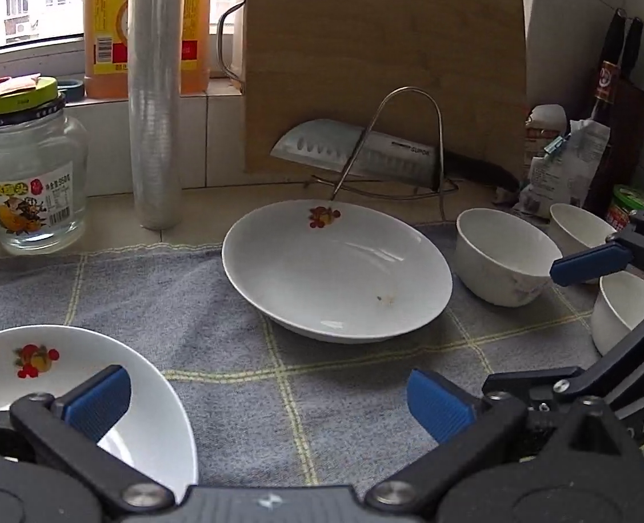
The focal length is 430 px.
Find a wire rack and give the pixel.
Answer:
[361, 154]

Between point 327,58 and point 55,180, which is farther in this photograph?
point 327,58

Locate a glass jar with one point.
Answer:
(30, 182)

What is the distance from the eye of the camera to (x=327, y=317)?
315 mm

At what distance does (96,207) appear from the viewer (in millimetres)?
409

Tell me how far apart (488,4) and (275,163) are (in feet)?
1.096

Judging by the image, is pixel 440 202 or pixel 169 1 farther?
pixel 440 202

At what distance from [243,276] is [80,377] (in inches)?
5.58

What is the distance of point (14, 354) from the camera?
0.201 metres

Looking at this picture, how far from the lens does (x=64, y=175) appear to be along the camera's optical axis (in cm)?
30.9

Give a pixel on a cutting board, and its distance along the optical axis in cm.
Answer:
(378, 57), 39.3 cm

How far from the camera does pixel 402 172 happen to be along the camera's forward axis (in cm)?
43.2

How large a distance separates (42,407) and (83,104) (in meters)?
0.391

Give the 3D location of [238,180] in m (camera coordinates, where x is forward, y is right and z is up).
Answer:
(0.484, -0.097, 0.095)

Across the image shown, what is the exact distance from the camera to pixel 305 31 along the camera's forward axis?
36.0 cm

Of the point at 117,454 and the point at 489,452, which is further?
the point at 117,454

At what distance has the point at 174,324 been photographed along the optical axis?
0.912 feet

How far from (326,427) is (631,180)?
2.181ft

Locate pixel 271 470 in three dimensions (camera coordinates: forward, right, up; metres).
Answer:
(0.211, -0.025, -0.114)

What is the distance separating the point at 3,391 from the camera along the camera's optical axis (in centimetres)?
19.3

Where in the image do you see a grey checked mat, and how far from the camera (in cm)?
(218,320), 29.9 cm
